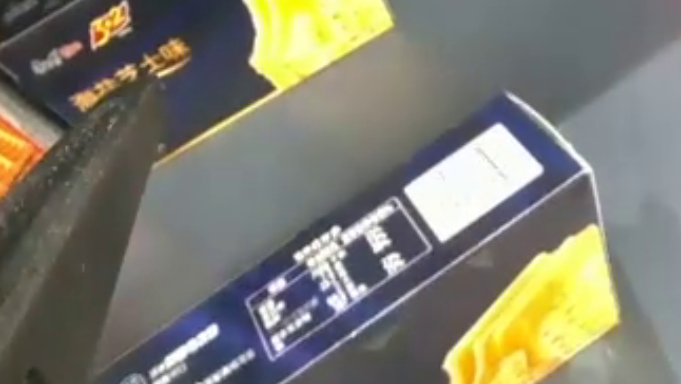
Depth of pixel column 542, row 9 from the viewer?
33.1 cm.
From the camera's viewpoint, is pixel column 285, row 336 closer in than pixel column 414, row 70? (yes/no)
Yes.
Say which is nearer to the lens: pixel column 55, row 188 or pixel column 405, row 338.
Pixel column 55, row 188.
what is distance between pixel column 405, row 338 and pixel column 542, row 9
21.4 cm.
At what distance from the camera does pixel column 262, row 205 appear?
33.3 cm.
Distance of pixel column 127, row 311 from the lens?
33.2 cm.
